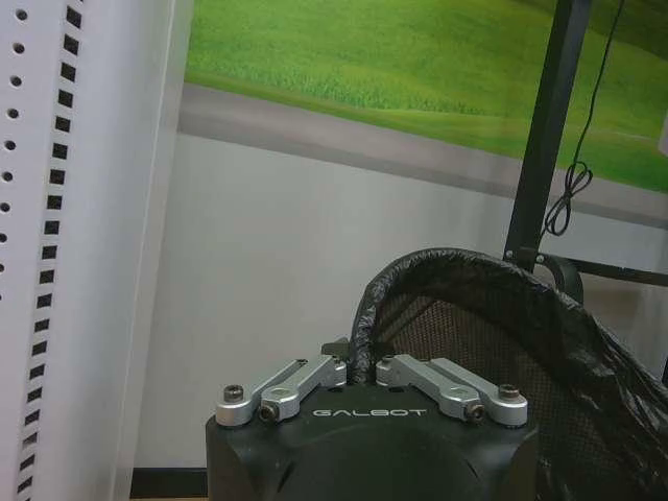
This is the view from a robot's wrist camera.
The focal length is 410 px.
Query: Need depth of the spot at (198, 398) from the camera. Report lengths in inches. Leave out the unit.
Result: 30.8
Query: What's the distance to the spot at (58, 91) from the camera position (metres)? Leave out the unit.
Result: 0.216
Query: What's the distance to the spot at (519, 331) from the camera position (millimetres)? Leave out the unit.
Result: 295
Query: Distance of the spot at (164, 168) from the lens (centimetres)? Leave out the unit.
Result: 45.5
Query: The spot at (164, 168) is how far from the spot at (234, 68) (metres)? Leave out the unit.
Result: 0.346
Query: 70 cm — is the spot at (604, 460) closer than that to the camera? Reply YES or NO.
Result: YES.
